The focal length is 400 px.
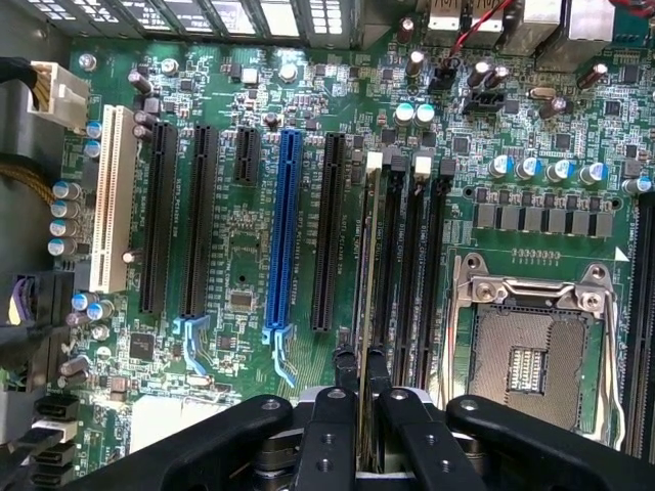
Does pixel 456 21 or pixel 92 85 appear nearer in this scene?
pixel 456 21

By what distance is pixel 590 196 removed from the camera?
18.2 cm

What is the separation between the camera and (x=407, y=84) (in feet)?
0.615

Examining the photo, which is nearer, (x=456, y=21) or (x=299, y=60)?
(x=456, y=21)

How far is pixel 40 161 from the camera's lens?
0.192 metres

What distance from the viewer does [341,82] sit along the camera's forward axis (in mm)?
190

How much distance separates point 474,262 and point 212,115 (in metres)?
0.142

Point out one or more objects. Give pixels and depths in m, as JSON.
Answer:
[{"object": "ram", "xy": [366, 255], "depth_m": 0.185}, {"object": "open processor socket", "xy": [531, 359], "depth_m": 0.182}]

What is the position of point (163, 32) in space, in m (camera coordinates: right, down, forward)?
(-0.078, -0.104, 0.190)

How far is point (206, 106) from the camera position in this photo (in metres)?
0.193

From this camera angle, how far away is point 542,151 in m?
0.183

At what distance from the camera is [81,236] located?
196mm

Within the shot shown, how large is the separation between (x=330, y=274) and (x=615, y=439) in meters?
0.147

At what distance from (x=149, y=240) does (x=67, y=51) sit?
105mm

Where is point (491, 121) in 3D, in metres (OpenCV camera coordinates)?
(0.076, -0.060, 0.185)

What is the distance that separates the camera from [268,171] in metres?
0.192

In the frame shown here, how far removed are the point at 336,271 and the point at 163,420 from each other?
108mm
